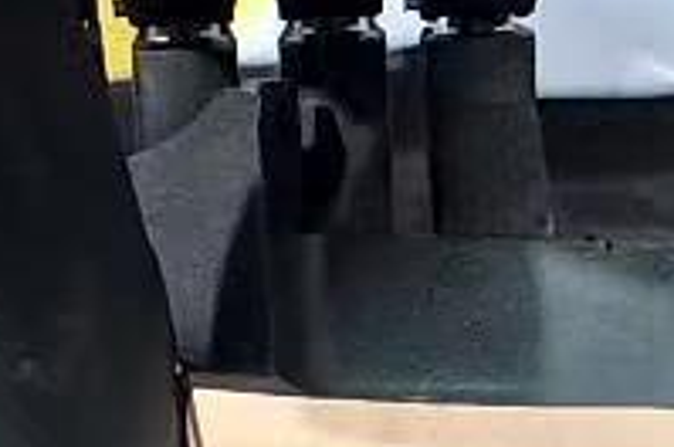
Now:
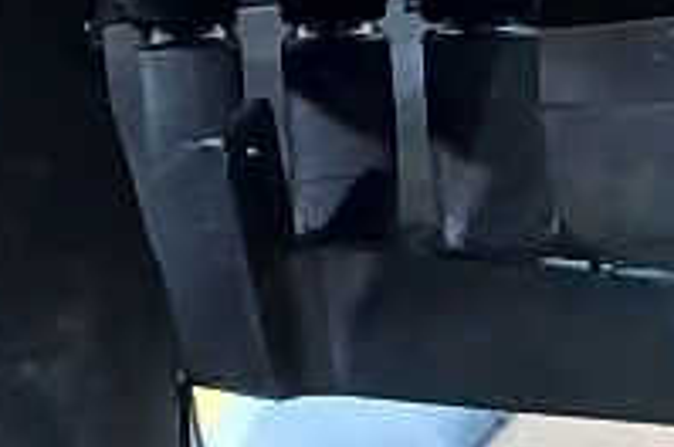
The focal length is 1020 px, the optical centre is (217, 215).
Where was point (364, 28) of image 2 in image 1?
moved
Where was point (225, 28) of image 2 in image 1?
moved
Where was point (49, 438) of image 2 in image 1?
on the gripper
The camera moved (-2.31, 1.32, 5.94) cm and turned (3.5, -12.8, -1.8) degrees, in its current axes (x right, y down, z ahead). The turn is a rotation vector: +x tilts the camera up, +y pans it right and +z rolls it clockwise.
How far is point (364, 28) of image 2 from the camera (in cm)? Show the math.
In image 1: it moved, so can't triangulate
Depth: about 11.0 cm
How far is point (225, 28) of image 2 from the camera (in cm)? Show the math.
In image 1: it moved, so can't triangulate
Depth: about 11.4 cm
